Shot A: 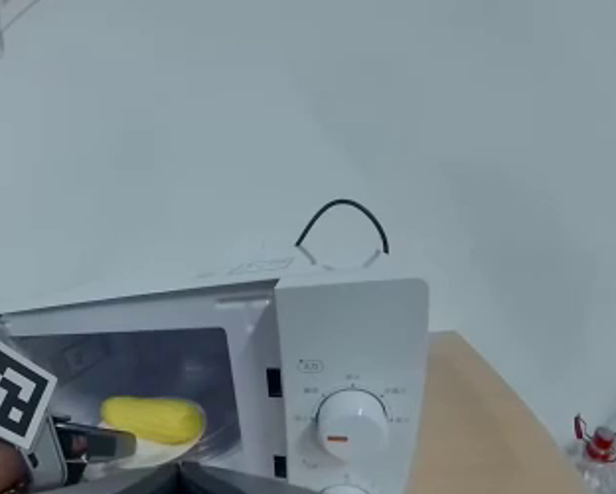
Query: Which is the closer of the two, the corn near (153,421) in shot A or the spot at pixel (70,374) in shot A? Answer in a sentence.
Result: The corn near (153,421) in shot A is the nearer one.
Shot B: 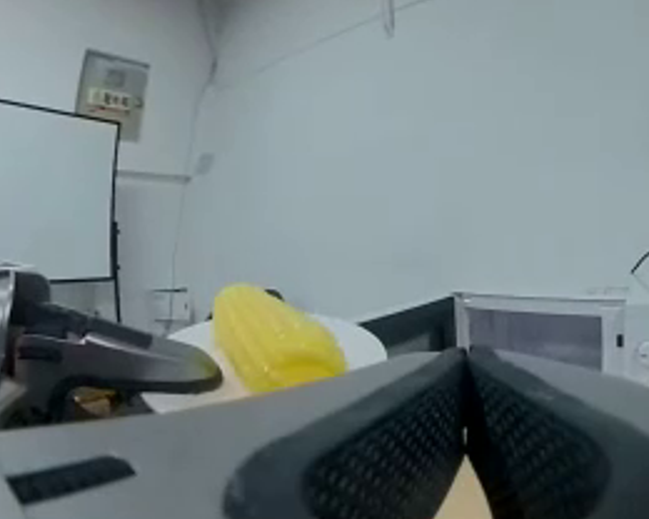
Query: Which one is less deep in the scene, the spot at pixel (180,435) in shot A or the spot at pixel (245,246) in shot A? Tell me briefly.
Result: The spot at pixel (180,435) in shot A, I think.
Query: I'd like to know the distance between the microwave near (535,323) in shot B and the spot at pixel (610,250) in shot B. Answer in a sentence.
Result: My estimate is 21.2 in.
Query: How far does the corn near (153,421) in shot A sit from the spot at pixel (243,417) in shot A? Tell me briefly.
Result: 5.7 in or so.
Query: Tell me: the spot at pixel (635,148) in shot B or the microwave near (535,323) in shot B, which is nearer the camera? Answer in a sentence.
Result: That's the microwave near (535,323) in shot B.
